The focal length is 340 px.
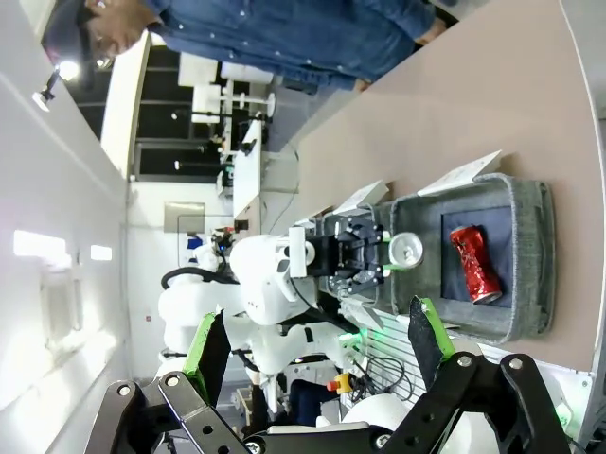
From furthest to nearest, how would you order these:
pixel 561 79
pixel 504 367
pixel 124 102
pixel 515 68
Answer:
pixel 124 102 → pixel 515 68 → pixel 561 79 → pixel 504 367

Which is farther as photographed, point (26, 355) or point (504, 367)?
point (26, 355)

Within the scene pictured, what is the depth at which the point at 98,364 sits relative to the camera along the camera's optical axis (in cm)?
347.9

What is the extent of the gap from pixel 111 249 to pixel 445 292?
17.084ft

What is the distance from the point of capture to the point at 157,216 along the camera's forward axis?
5.831 m

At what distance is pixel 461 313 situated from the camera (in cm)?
55.1

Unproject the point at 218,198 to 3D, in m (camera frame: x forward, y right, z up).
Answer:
(6.161, -1.549, 0.646)

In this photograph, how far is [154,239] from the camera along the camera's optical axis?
5772 millimetres

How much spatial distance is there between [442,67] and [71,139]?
368.7 cm

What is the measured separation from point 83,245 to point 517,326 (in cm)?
424.3

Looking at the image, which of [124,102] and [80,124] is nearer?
[80,124]

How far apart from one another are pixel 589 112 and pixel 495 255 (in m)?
0.272

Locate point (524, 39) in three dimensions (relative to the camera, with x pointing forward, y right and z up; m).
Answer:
(0.404, 0.349, 0.307)

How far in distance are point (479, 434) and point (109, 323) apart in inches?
196.30

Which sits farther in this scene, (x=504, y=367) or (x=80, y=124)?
(x=80, y=124)

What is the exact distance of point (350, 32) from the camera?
2.463 ft

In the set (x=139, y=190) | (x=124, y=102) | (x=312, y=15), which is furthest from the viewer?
(x=139, y=190)

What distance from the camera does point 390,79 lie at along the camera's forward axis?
78.4 centimetres

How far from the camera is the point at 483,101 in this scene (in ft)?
1.680

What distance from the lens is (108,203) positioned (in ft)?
15.200

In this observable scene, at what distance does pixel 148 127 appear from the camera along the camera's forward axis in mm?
5620

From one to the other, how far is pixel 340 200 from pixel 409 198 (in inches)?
19.31

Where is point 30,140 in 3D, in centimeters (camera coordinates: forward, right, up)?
(208.2, -218.1, 74.6)
